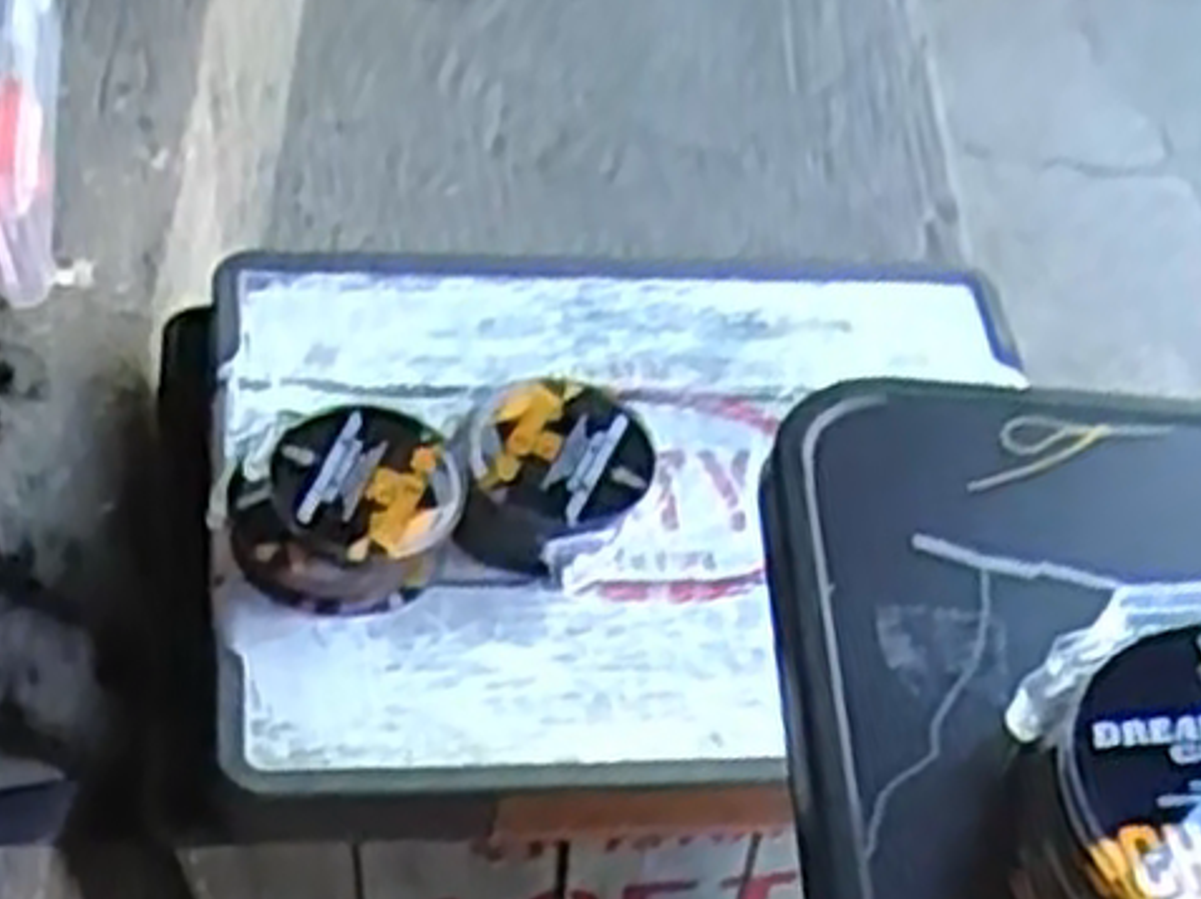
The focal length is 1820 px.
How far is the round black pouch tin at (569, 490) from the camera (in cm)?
74.1
